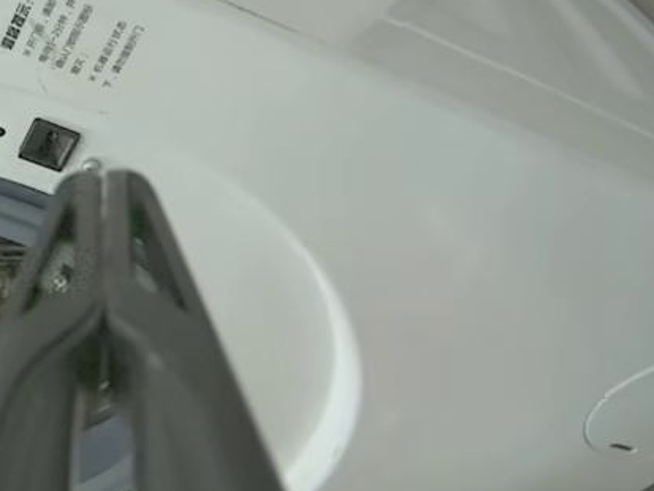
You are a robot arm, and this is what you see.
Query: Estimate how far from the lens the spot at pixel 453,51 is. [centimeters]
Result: 38.4
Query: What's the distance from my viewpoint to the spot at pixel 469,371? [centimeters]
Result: 47.3
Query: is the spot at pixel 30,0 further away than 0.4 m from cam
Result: Nope
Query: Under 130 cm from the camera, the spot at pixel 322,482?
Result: Yep
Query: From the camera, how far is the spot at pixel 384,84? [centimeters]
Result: 32.4
